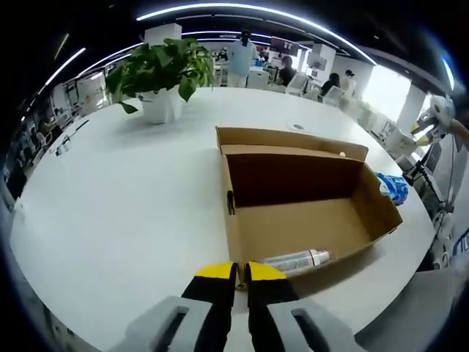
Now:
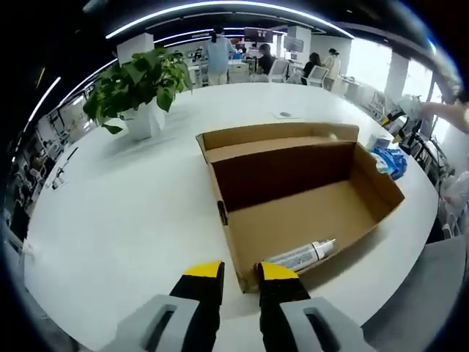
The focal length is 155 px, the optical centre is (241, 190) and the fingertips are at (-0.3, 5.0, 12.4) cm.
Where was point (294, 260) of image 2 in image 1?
[291, 264]
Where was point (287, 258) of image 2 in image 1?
[284, 261]
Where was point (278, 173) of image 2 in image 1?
[286, 178]
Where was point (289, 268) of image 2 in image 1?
[282, 271]
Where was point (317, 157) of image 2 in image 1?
[325, 169]
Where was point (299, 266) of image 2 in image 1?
[295, 270]
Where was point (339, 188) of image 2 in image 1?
[341, 204]
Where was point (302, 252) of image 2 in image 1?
[299, 257]
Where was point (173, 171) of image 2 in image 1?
[183, 160]
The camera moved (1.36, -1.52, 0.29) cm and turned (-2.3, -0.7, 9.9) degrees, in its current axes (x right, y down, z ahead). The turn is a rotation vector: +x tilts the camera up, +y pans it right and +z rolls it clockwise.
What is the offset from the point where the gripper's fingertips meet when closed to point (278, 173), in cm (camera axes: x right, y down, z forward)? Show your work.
Same point in image 1: (286, 178)
Lens distortion: small
With the camera's turn undone = (286, 178) rotated by (2.3, 0.7, -9.9) degrees = (285, 164)
Disparity in y = 164 - 173 = -9 px, too small to triangulate
Depth ≈ 24.0 cm
Right of the camera ≈ 5.8 cm
Down from the camera ≈ -2.8 cm
Offset = (right, down, depth) - fingertips = (5.8, -2.8, 24.0) - (-0.3, 5.0, 12.4) = (6.1, -7.8, 11.6) cm
If I closed now, would that point be between the fingertips? no
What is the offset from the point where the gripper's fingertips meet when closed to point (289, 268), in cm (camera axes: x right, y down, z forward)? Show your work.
Same point in image 1: (282, 271)
Lens distortion: too large to triangulate
Depth ≈ 16.3 cm
Right of the camera ≈ 5.7 cm
Down from the camera ≈ 9.4 cm
Offset = (right, down, depth) - fingertips = (5.7, 9.4, 16.3) - (-0.3, 5.0, 12.4) = (6.0, 4.4, 3.9) cm
If I closed now, would that point be between the fingertips? no
